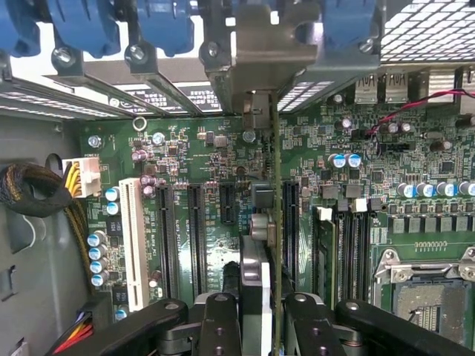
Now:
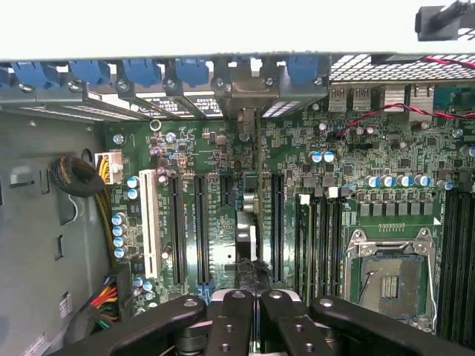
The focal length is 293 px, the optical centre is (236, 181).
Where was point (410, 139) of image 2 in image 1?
[454, 138]
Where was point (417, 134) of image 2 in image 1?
[463, 132]
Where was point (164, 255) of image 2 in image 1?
[151, 283]
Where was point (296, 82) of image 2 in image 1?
[333, 47]
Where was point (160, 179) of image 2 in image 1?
[146, 191]
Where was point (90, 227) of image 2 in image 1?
[58, 250]
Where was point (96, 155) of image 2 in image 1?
[64, 161]
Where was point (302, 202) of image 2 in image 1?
[322, 218]
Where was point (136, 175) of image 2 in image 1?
[117, 185]
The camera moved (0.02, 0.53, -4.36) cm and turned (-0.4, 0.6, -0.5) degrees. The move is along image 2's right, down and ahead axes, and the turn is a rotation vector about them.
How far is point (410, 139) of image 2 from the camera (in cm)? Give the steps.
In image 1: (454, 138)
Lens distortion: small
Without the rotation = (454, 138) rotated by (0.4, -0.6, 0.5) degrees = (450, 138)
Shift in x = 450 - 410 = 40 px
Pixels from centre = 450 - 236 = 214 px
Depth = (focal length * move right - pixels from centre * move ahead) / shift = (293 * 0.02 - 214 * (-4.36)) / 40 = (5.86 - (-933.04)) / 40 = 938.9 / 40 = 23.5 cm
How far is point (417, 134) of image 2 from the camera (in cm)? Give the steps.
In image 1: (463, 132)
Lens distortion: small
Without the rotation = (463, 132) rotated by (0.4, -0.6, 0.5) degrees = (459, 132)
Shift in x = 459 - 417 = 42 px
Pixels from centre = 459 - 236 = 223 px
Depth = (focal length * move right - pixels from centre * move ahead) / shift = (293 * 0.02 - 223 * (-4.36)) / 42 = (5.86 - (-972.28)) / 42 = 978.14 / 42 = 23.3 cm
